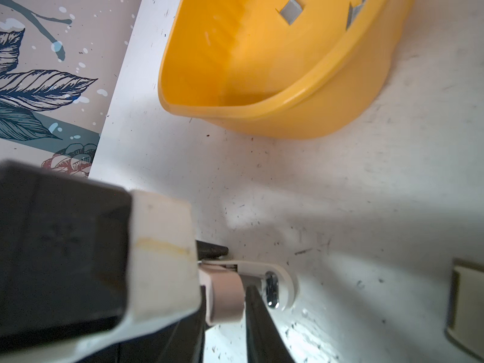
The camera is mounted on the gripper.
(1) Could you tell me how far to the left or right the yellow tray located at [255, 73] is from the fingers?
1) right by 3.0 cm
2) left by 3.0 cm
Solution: 1) right by 3.0 cm
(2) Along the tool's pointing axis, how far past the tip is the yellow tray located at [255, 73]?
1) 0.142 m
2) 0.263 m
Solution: 1) 0.142 m
